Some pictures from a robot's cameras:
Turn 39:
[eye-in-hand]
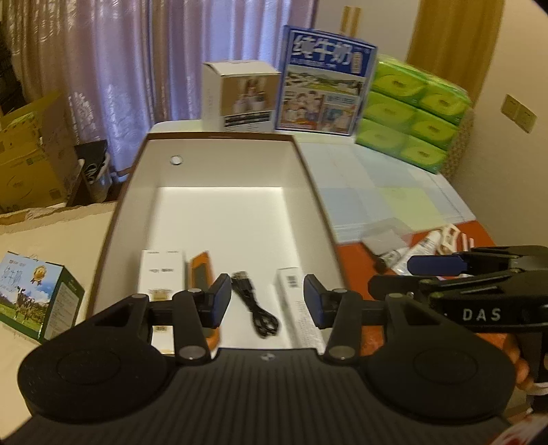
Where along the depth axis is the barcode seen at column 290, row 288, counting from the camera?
0.306m
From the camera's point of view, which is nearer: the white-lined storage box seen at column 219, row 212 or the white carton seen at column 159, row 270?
the white carton
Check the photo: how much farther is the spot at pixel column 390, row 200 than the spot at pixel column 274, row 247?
0.120m
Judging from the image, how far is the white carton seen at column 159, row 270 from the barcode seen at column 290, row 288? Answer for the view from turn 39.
0.167m
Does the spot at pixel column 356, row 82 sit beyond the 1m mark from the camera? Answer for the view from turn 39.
nope
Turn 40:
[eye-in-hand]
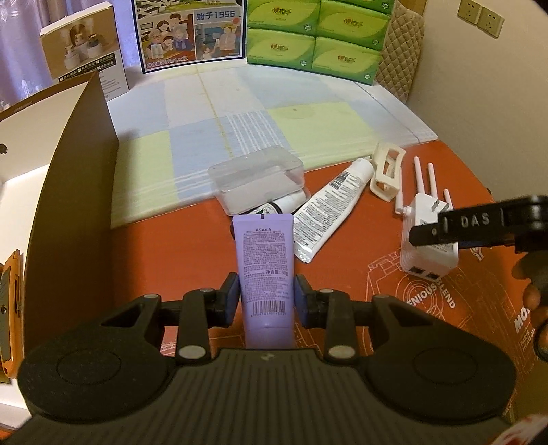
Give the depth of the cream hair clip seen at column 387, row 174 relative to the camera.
0.273m
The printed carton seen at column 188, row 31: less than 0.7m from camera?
yep
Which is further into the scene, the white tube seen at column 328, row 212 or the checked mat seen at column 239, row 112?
the checked mat
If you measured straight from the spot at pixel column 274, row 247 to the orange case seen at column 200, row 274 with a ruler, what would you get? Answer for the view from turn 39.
0.125m
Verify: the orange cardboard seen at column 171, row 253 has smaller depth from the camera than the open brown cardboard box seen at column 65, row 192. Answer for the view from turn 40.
nope
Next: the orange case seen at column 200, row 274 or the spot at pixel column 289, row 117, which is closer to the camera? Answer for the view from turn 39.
the orange case seen at column 200, row 274
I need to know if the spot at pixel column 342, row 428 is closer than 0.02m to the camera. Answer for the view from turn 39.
nope
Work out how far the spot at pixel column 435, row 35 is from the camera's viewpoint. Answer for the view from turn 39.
0.540m
